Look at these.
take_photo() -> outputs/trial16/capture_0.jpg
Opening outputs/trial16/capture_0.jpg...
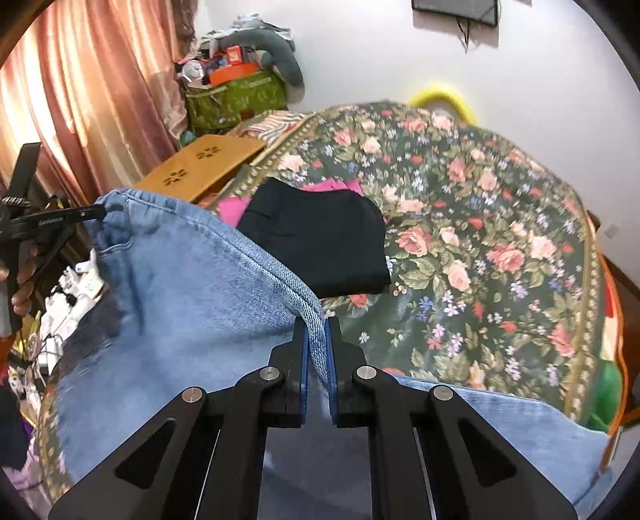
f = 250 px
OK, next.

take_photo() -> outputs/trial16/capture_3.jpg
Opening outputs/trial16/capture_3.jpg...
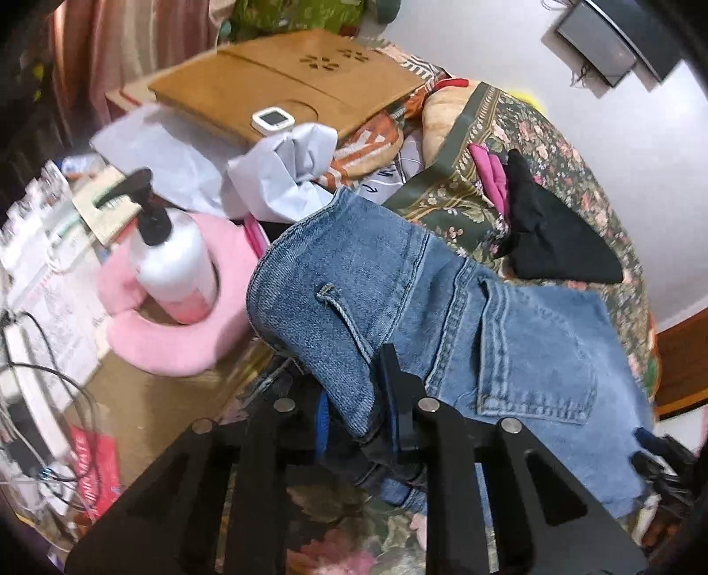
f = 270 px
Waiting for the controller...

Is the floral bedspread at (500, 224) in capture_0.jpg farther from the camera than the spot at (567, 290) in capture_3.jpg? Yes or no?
yes
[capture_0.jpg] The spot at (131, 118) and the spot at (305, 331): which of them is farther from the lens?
the spot at (131, 118)
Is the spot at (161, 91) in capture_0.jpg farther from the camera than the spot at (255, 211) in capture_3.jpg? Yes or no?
yes
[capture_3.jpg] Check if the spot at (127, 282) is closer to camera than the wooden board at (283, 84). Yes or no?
yes
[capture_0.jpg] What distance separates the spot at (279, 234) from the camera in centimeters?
34.6 centimeters
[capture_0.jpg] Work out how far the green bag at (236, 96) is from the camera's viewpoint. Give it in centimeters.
110.4 centimeters
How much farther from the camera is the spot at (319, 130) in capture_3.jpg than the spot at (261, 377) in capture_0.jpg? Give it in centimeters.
18.8 centimeters
